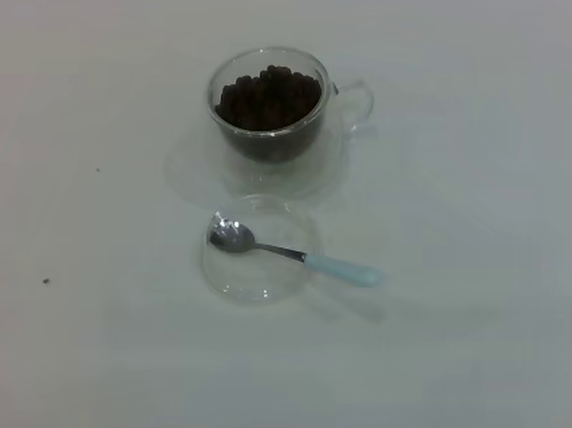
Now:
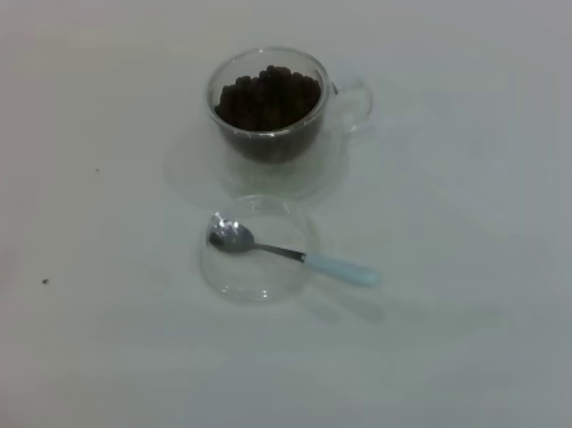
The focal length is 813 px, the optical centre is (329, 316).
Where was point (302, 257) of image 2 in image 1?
[302, 257]
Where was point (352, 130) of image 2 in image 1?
[353, 129]
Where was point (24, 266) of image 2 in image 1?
[25, 266]
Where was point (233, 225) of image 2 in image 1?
[234, 224]
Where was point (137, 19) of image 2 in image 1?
[138, 18]
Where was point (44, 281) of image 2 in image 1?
[45, 281]
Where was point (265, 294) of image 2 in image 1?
[266, 294]
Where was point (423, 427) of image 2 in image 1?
[424, 427]
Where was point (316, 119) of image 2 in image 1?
[317, 119]
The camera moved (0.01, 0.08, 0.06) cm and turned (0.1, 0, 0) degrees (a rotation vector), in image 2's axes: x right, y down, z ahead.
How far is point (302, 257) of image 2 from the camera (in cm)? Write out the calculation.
Match in image 1: (302, 257)
Lens distortion: small
Corrected for the turn = (302, 257) rotated by (-0.1, 0, 0) degrees = (302, 258)
Shift in y = 258 − 257 = 1 px, too small to triangulate
Estimated depth ≈ 56.9 cm
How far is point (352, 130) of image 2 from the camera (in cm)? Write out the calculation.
Match in image 1: (353, 129)
Lens distortion: small
Corrected for the turn = (353, 129) rotated by (-0.1, 0, 0) degrees = (353, 130)
Shift in x = 353 − 352 = 1 px, too small to triangulate
Estimated depth ≈ 63.7 cm
